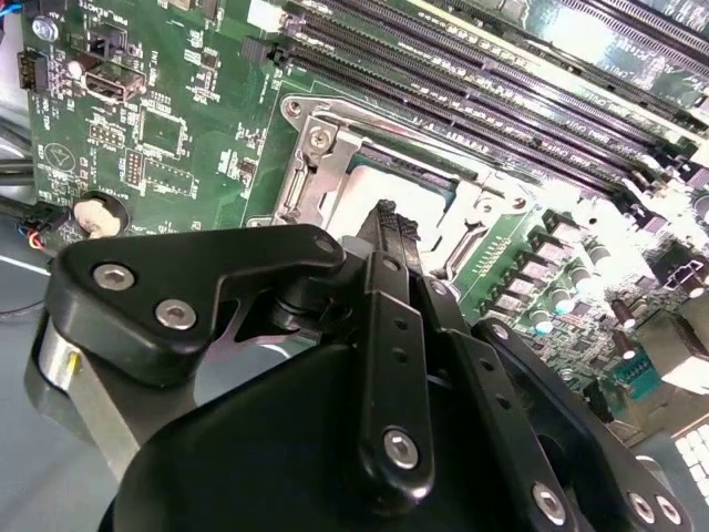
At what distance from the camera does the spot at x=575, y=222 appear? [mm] 177 mm
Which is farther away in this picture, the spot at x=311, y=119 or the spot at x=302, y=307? the spot at x=311, y=119
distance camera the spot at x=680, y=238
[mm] 178 mm
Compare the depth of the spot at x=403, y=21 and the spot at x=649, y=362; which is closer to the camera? the spot at x=403, y=21
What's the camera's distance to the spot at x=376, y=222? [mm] 153 mm
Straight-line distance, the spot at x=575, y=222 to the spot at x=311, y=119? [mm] 112 mm
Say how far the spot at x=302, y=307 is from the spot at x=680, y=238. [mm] 164 mm
